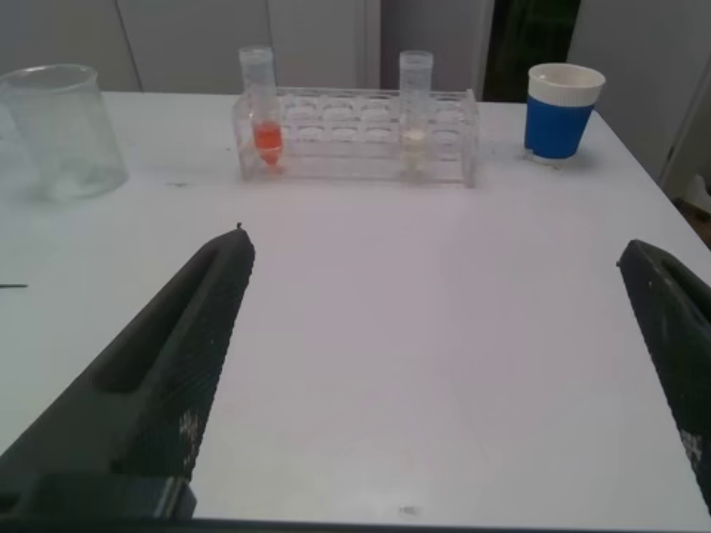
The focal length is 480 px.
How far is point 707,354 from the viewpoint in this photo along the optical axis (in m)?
0.082

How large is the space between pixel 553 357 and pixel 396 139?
0.906ft

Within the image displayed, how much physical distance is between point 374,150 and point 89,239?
10.77 inches

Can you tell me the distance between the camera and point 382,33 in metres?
1.323

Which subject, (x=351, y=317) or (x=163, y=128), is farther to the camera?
(x=163, y=128)

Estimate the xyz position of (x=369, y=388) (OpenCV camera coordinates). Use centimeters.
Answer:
(0.9, 7.6, 30.0)

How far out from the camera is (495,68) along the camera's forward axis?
291.0 cm

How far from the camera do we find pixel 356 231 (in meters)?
0.429

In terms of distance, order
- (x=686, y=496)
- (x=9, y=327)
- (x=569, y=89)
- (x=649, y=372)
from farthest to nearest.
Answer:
(x=569, y=89) → (x=9, y=327) → (x=649, y=372) → (x=686, y=496)

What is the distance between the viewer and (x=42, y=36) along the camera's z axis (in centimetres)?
133.8

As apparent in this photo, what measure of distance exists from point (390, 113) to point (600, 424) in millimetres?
356

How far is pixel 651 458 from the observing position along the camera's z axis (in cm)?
25.3

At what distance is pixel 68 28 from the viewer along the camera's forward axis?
134.0 centimetres

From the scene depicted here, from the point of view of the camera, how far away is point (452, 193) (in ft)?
1.558

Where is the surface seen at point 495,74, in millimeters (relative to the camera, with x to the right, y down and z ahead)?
(855, -1168, 2867)

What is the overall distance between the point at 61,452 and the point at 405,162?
45.2cm

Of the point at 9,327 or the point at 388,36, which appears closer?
the point at 9,327

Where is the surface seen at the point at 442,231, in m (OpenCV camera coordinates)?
(0.078, -0.031, 0.425)

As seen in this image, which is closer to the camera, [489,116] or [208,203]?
[208,203]

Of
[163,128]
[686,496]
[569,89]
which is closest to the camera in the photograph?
[686,496]

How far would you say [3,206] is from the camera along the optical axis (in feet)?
1.574

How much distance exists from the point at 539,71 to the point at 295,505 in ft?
1.591

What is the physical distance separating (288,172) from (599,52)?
1.317 metres
